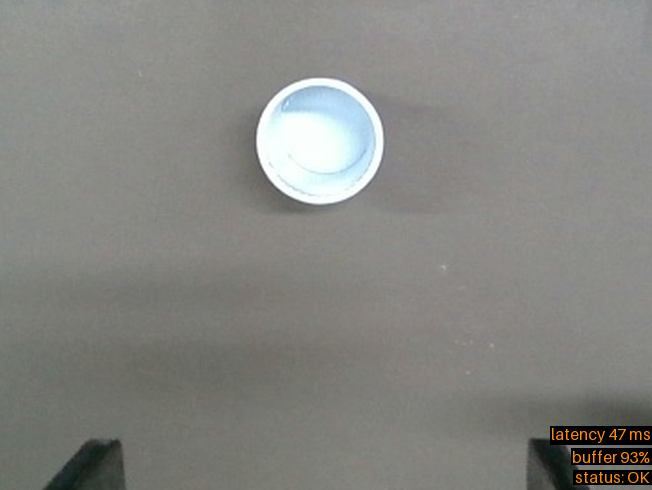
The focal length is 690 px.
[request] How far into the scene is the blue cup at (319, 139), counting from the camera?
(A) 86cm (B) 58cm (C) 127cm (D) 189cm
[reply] B
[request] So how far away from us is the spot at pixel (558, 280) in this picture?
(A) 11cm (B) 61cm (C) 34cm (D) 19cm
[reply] B
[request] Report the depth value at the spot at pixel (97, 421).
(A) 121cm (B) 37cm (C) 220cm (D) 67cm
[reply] D
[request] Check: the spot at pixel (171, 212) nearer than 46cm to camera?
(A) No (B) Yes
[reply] A
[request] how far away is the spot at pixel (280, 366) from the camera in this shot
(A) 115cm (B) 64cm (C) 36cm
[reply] B
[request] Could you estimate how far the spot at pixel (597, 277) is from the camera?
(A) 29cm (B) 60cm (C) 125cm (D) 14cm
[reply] B
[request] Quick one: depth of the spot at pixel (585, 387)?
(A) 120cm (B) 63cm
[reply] B
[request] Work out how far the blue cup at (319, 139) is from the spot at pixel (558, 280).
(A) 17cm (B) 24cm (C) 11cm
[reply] B
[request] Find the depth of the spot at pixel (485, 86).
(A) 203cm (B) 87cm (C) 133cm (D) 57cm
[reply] D
